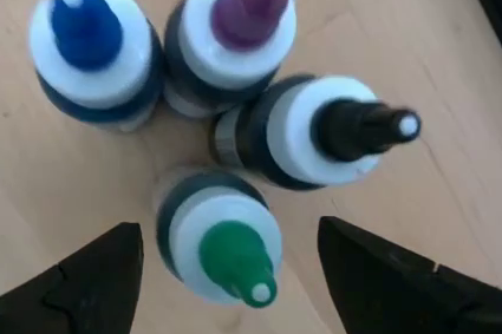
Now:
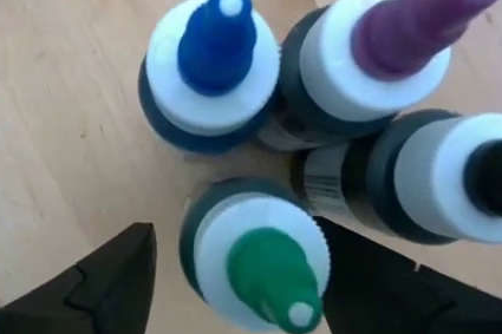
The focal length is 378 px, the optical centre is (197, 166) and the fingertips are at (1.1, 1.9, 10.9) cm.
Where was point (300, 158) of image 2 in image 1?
[215, 126]
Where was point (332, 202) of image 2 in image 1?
[235, 165]
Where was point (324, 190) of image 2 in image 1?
[228, 154]
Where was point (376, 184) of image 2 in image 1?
[257, 146]
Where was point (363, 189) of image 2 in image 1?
[249, 151]
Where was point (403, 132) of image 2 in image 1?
[274, 97]
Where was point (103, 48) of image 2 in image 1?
[17, 26]
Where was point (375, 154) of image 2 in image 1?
[254, 118]
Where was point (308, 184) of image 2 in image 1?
[219, 149]
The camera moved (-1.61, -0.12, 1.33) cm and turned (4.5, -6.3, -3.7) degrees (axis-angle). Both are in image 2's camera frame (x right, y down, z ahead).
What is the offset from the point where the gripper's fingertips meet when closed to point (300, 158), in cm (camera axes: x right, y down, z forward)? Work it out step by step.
Same point in image 1: (215, 126)
Lens distortion: small
With the camera's turn undone = (215, 126) rotated by (-4.5, 6.3, 3.7) degrees = (258, 158)
Shift in x = 258 - 300 = -42 px
Pixels from centre = 258 - 197 = 61 px
Depth = (focal length · move right - pixels from centre · move ahead) / shift = (378 · (-1.61) - 61 · 1.33) / (-42) = (-608.58 - 81.13) / (-42) = -689.71 / (-42) = 16.4 cm
Right of the camera = (x - centre x) · depth / focal length = (300 - 197) · 16.4 / 378 = 4.5 cm
Down from the camera = (y - centre y) · depth / focal length = (158 - 166) · 16.4 / 378 = -0.3 cm
From the fingertips = (right, down, depth) - fingertips = (4.5, -0.3, 16.4) - (1.1, 1.9, 10.9) = (3.4, -2.2, 5.5) cm
Between the fingers? no
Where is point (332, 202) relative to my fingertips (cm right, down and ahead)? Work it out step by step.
Same point in image 1: (235, 165)
Lens distortion: small
With the camera's turn undone = (235, 165) rotated by (-4.5, 6.3, 3.7) degrees = (277, 199)
Shift in x = 277 - 332 = -55 px
Pixels from centre = 277 - 197 = 80 px
Depth = (focal length · move right - pixels from centre · move ahead) / shift = (378 · (-1.61) - 80 · 1.33) / (-55) = (-608.58 - 106.4) / (-55) = -714.98 / (-55) = 13.0 cm
Right of the camera = (x - centre x) · depth / focal length = (332 - 197) · 13.0 / 378 = 4.6 cm
Down from the camera = (y - centre y) · depth / focal length = (202 - 166) · 13.0 / 378 = 1.2 cm
From the fingertips = (right, down, depth) - fingertips = (4.6, 1.2, 13.0) - (1.1, 1.9, 10.9) = (3.5, -0.7, 2.1) cm
Between the fingers? no
